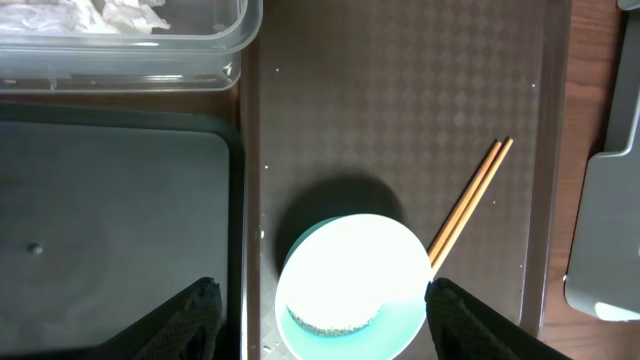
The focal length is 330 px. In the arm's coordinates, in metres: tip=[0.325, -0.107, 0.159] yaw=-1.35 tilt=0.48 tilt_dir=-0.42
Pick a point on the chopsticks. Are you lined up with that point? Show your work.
Chopsticks: pixel (470, 200)
Where the gripper would land: (257, 208)
Error right in the picture ≈ 0.198 m
Error up in the picture ≈ 0.001 m
Picture right, in the arm's axes = (cos(yaw), sin(yaw)) = (cos(-1.35), sin(-1.35)) = (0.219, -0.976)
Picture up, in the arm's axes = (-sin(yaw), cos(yaw)) = (0.976, 0.219)
Move = error right * picture right + error up * picture up = 0.198 * (0.219, -0.976) + 0.001 * (0.976, 0.219) = (0.044, -0.193) m
Goal = tip + move = (0.325, -0.107) + (0.044, -0.193) = (0.369, -0.300) m
Length of the move = sqrt(0.044^2 + (-0.193)^2) = 0.198 m
Lined up (within 0.02 m)? 0.198 >= 0.02, so no
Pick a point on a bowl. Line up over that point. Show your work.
Bowl: pixel (350, 275)
Where the gripper would land: (257, 208)
Error right in the picture ≈ 0.075 m
Error up in the picture ≈ -0.059 m
Picture right, in the arm's axes = (cos(yaw), sin(yaw)) = (cos(-1.35), sin(-1.35)) = (0.219, -0.976)
Picture up, in the arm's axes = (-sin(yaw), cos(yaw)) = (0.976, 0.219)
Move = error right * picture right + error up * picture up = 0.075 * (0.219, -0.976) + (-0.059) * (0.976, 0.219) = (-0.041, -0.086) m
Goal = tip + move = (0.325, -0.107) + (-0.041, -0.086) = (0.284, -0.193) m
Length of the move = sqrt((-0.041)^2 + (-0.086)^2) = 0.095 m
Lined up before the move (within 0.02 m)? 0.095 >= 0.02, so no
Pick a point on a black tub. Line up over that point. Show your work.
Black tub: pixel (110, 230)
Where the gripper would land: (257, 208)
Error right in the picture ≈ -0.102 m
Error up in the picture ≈ -0.012 m
Picture right, in the arm's axes = (cos(yaw), sin(yaw)) = (cos(-1.35), sin(-1.35)) = (0.219, -0.976)
Picture up, in the arm's axes = (-sin(yaw), cos(yaw)) = (0.976, 0.219)
Move = error right * picture right + error up * picture up = -0.102 * (0.219, -0.976) + (-0.012) * (0.976, 0.219) = (-0.034, 0.097) m
Goal = tip + move = (0.325, -0.107) + (-0.034, 0.097) = (0.291, -0.010) m
Length of the move = sqrt((-0.034)^2 + 0.097^2) = 0.103 m
Lined up before the move (within 0.02 m)? 0.103 >= 0.02, so no
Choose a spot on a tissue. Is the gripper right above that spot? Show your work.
Tissue: pixel (99, 16)
Where the gripper would land: (257, 208)
Error right in the picture ≈ -0.090 m
Error up in the picture ≈ 0.118 m
Picture right, in the arm's axes = (cos(yaw), sin(yaw)) = (cos(-1.35), sin(-1.35)) = (0.219, -0.976)
Picture up, in the arm's axes = (-sin(yaw), cos(yaw)) = (0.976, 0.219)
Move = error right * picture right + error up * picture up = -0.090 * (0.219, -0.976) + 0.118 * (0.976, 0.219) = (0.095, 0.114) m
Goal = tip + move = (0.325, -0.107) + (0.095, 0.114) = (0.420, 0.007) m
Length of the move = sqrt(0.095^2 + 0.114^2) = 0.148 m
Lined up (within 0.02 m)? 0.148 >= 0.02, so no
